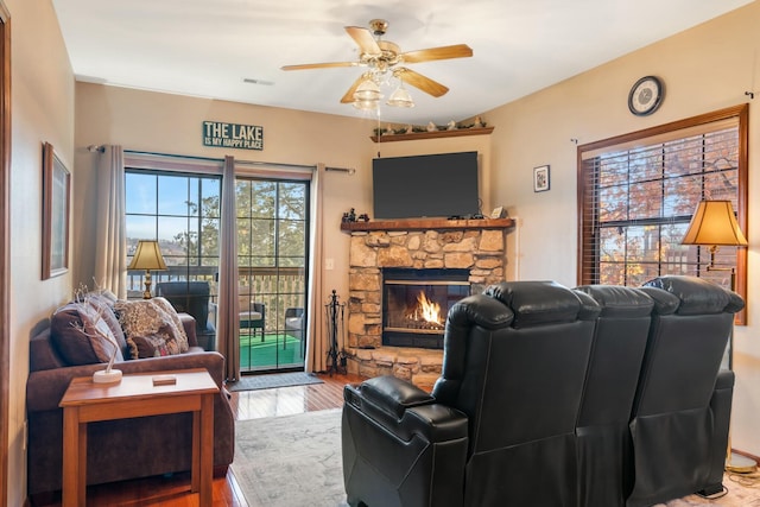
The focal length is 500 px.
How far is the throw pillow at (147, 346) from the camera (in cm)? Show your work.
Opposite edges: (128, 349), (168, 343)
True size ≈ 25.5 cm
Apparent size = sqrt((168 - 128)^2 + (349 - 343)^2) = 40 px
Distance = focal length * true size / apparent size = 500 * 25.5 / 40 = 318.8 cm
